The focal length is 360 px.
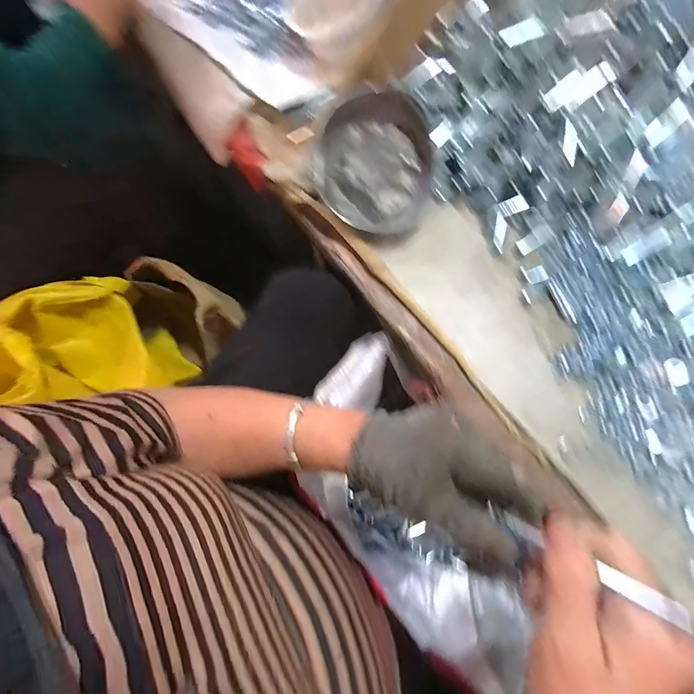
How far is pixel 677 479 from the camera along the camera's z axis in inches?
12.71

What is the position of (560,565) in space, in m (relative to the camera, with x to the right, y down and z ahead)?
(0.113, 0.115, 0.188)

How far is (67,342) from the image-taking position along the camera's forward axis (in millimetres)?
570

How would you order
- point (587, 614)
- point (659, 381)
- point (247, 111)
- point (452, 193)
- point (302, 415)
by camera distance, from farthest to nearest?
1. point (247, 111)
2. point (452, 193)
3. point (659, 381)
4. point (302, 415)
5. point (587, 614)

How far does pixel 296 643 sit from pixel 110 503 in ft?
0.502

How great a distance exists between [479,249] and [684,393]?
0.234 meters

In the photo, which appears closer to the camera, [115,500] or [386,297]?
[115,500]

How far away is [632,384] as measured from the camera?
13.51 inches

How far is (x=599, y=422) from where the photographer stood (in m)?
0.345

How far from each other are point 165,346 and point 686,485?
771 mm

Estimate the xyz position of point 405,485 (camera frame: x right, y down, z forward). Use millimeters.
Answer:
(38, 91, 236)

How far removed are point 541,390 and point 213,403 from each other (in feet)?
1.064

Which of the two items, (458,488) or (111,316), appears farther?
(111,316)

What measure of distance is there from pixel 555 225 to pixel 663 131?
0.393 ft

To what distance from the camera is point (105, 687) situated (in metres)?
0.151

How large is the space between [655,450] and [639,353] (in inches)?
3.57

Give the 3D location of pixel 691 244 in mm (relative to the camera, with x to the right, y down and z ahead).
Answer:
(341, -101, 354)

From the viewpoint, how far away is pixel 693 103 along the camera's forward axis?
0.336 m

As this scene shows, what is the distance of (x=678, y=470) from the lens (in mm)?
323

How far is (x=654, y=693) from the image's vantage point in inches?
6.49

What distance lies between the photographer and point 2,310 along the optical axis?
1.623ft

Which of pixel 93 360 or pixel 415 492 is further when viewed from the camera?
pixel 93 360

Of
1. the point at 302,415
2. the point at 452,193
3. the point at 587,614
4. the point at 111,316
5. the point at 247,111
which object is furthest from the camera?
the point at 111,316
